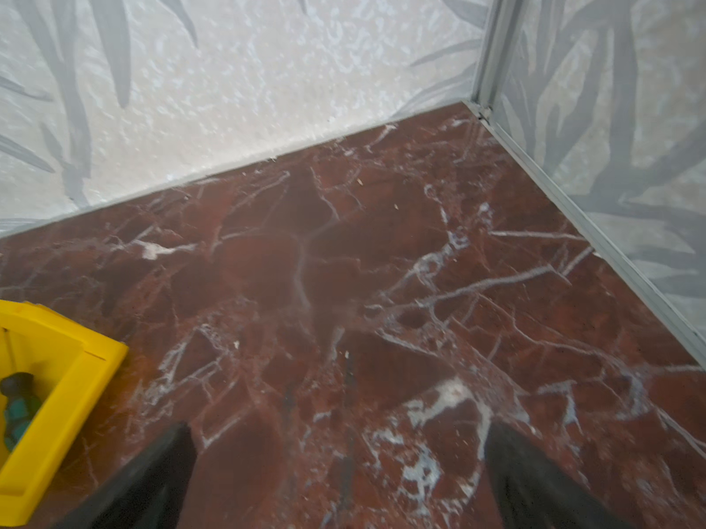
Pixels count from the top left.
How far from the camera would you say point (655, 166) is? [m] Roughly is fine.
about 0.29 m
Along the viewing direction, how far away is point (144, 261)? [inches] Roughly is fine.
about 13 in
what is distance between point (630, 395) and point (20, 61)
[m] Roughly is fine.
about 0.62 m
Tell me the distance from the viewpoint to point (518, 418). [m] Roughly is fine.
about 0.22 m
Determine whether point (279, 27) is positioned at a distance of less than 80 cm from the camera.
yes
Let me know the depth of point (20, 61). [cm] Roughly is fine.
about 29 cm
